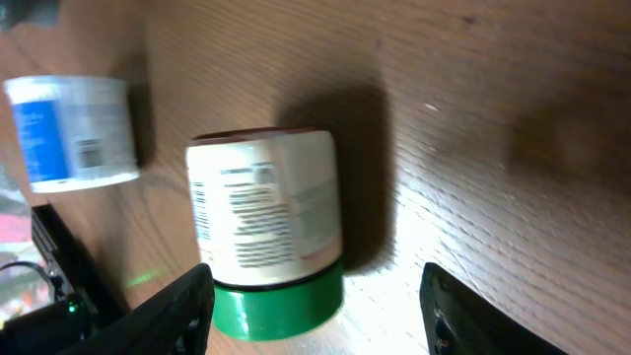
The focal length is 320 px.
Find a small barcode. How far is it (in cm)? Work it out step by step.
Location: (89, 147)
Opposite edges: (88, 140), (91, 167)
Apparent size = √((91 - 88)² + (167 - 140)²) = 27 px
Actual size ≈ 2.0 cm
Depth = focal length × actual size / apparent size = 320 × 2.0 / 27 = 23.7 cm
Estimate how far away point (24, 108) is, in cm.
22.8
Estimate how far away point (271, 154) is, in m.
0.117
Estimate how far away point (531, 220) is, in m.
0.120
